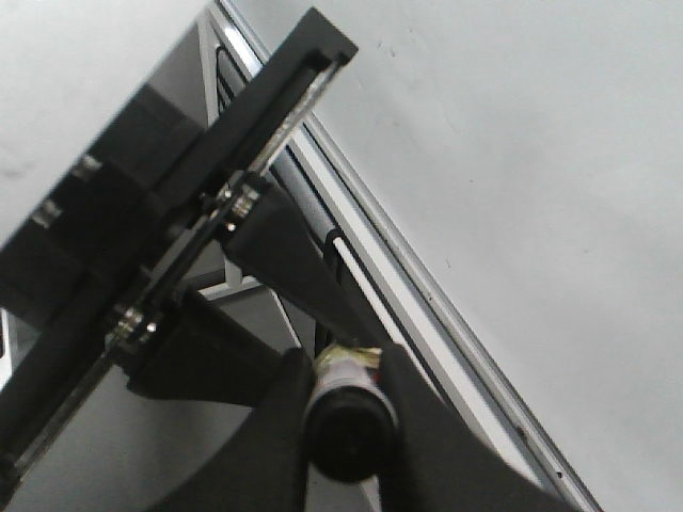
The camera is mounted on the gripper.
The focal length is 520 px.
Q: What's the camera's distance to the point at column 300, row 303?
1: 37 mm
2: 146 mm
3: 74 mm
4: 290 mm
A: 2: 146 mm
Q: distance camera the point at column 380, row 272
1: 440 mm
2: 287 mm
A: 1: 440 mm
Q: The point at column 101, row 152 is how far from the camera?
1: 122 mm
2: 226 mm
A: 1: 122 mm
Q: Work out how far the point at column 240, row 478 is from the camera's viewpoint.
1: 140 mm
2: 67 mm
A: 2: 67 mm
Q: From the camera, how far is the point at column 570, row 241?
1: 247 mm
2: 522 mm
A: 1: 247 mm
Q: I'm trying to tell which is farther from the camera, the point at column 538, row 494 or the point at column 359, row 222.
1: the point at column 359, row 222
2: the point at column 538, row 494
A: 1: the point at column 359, row 222
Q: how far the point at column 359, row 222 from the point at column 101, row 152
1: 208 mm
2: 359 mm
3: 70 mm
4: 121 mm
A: 2: 359 mm
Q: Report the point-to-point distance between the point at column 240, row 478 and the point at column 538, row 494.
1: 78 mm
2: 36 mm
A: 2: 36 mm
